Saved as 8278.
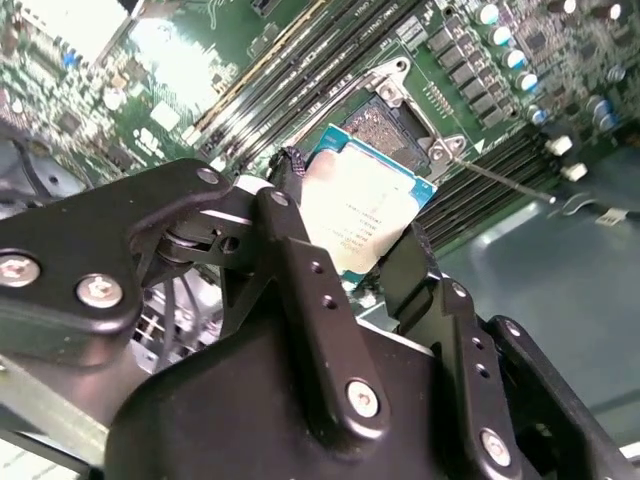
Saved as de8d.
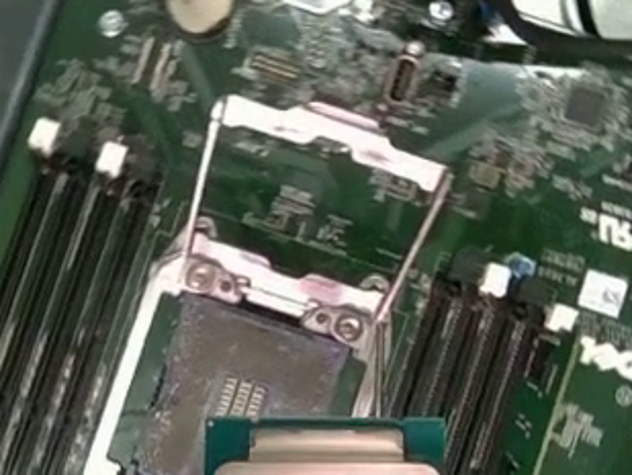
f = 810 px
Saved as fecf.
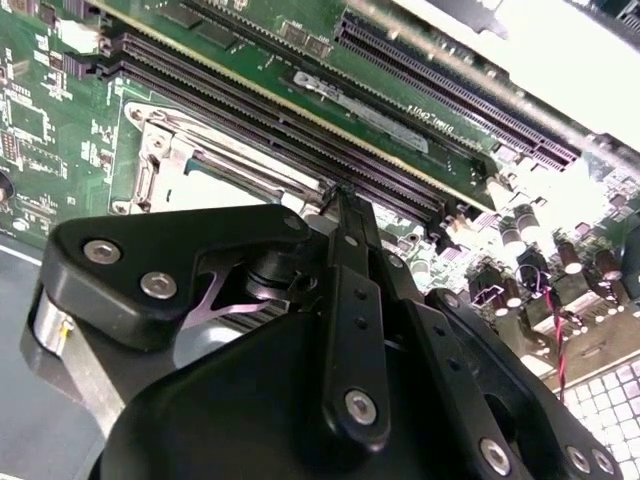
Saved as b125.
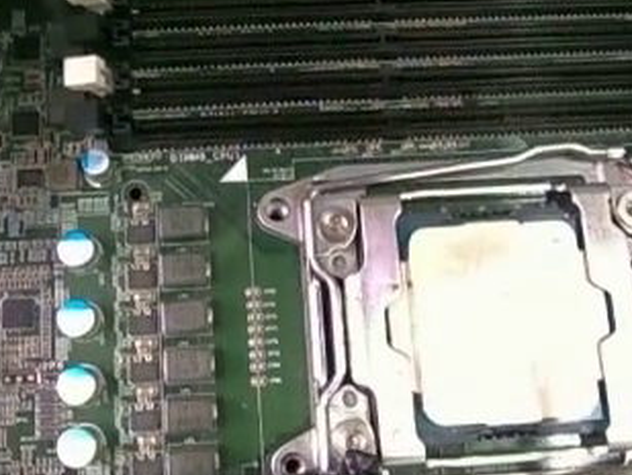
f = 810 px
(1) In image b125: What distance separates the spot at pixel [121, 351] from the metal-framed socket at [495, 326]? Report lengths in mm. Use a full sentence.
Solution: The distance from the spot at pixel [121, 351] to the metal-framed socket at [495, 326] is 83 mm.
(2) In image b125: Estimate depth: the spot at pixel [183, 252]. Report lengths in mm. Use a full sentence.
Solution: Measured from the camera, the spot at pixel [183, 252] is 184 mm away.
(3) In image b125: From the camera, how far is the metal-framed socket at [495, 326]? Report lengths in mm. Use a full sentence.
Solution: Relative to the camera, the metal-framed socket at [495, 326] sits at a depth of 182 mm.
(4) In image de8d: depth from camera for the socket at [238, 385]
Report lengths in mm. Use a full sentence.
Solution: The socket at [238, 385] appears at a camera distance of 246 mm.
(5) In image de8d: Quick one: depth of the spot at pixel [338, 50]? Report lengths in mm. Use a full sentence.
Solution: Along the camera's viewing axis, the spot at pixel [338, 50] is 249 mm out.
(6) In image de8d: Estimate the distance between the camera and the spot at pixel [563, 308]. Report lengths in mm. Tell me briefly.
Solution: The depth of the spot at pixel [563, 308] is 234 mm.
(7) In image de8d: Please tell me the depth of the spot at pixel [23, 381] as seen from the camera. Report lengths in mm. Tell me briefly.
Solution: The depth of the spot at pixel [23, 381] is 243 mm.
